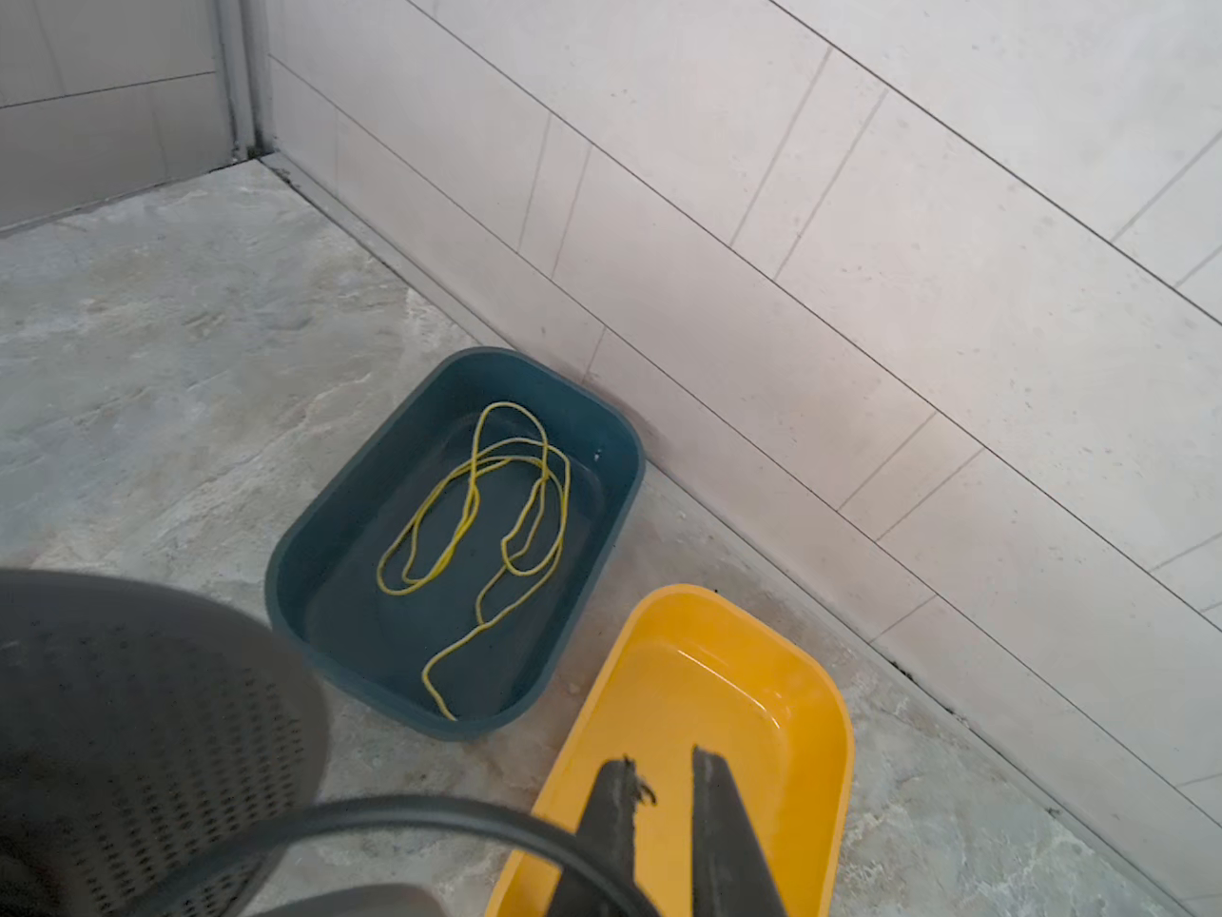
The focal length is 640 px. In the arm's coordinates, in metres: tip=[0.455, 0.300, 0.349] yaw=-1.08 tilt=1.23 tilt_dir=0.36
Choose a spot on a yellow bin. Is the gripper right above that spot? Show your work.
Yellow bin: pixel (701, 677)
Where the gripper would land: below the image
Error right in the image ≈ 0.148 m
Error up in the image ≈ 0.161 m
Image right, in the arm's axes = (cos(yaw), sin(yaw)) = (cos(-1.08), sin(-1.08)) = (0.471, -0.882)
Image up, in the arm's axes = (-sin(yaw), cos(yaw)) = (0.882, 0.471)
Move = error right · image right + error up · image up = 0.148 · (0.471, -0.882) + 0.161 · (0.882, 0.471) = (0.212, -0.055) m
New position = tip + move = (0.455, 0.300) + (0.212, -0.055) = (0.667, 0.245) m
Distance to move = √(0.212² + (-0.055)²) = 0.219 m
Lined up (within 0.02 m)? 0.219 ≥ 0.02, so no
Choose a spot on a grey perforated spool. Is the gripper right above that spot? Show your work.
Grey perforated spool: pixel (92, 721)
Where the gripper would land: below the image
Error right in the image ≈ -0.091 m
Error up in the image ≈ 0.018 m
Image right, in the arm's axes = (cos(yaw), sin(yaw)) = (cos(-1.08), sin(-1.08)) = (0.471, -0.882)
Image up, in the arm's axes = (-sin(yaw), cos(yaw)) = (0.882, 0.471)
Move = error right · image right + error up · image up = -0.091 · (0.471, -0.882) + 0.018 · (0.882, 0.471) = (-0.027, 0.089) m
New position = tip + move = (0.455, 0.300) + (-0.027, 0.089) = (0.428, 0.389) m
Distance to move = √((-0.027)² + 0.089²) = 0.093 m
Lined up (within 0.02 m)? 0.093 ≥ 0.02, so no
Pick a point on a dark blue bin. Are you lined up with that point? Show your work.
Dark blue bin: pixel (365, 634)
Where the gripper would land: below the image
Error right in the image ≈ -0.077 m
Error up in the image ≈ 0.158 m
Image right, in the arm's axes = (cos(yaw), sin(yaw)) = (cos(-1.08), sin(-1.08)) = (0.471, -0.882)
Image up, in the arm's axes = (-sin(yaw), cos(yaw)) = (0.882, 0.471)
Move = error right · image right + error up · image up = -0.077 · (0.471, -0.882) + 0.158 · (0.882, 0.471) = (0.103, 0.142) m
New position = tip + move = (0.455, 0.300) + (0.103, 0.142) = (0.558, 0.442) m
Distance to move = √(0.103² + 0.142²) = 0.175 m
Lined up (within 0.02 m)? 0.175 ≥ 0.02, so no
